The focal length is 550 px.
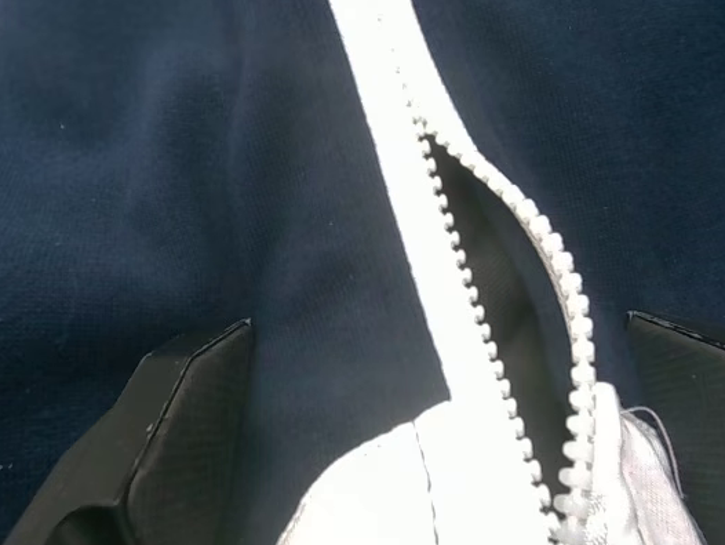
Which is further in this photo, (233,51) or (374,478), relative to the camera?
(233,51)

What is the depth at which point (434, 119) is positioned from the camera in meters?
0.105

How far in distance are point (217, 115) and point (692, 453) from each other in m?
0.107

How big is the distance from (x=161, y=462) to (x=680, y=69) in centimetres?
13.3

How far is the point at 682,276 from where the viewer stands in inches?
4.36

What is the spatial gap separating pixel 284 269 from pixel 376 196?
0.022m

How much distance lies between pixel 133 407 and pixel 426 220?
0.056 metres

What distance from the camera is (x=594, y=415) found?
7.8 centimetres

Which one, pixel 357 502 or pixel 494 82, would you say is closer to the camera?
pixel 357 502

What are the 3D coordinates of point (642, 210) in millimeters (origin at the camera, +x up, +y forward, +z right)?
(13, 114, 59)

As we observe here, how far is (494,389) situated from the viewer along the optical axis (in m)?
0.081

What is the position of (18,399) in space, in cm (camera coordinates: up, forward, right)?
(-2.0, 8.5, -5.4)

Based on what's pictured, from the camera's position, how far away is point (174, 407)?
0.068 metres

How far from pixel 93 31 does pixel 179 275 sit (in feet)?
0.217

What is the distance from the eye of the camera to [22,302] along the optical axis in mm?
85

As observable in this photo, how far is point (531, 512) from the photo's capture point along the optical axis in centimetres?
7.0

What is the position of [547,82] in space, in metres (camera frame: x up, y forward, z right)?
(0.042, 0.121, 0.041)

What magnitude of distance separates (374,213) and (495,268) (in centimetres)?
2.5

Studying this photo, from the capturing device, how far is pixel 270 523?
88mm

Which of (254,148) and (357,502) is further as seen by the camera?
(254,148)

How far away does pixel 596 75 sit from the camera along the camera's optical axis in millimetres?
122
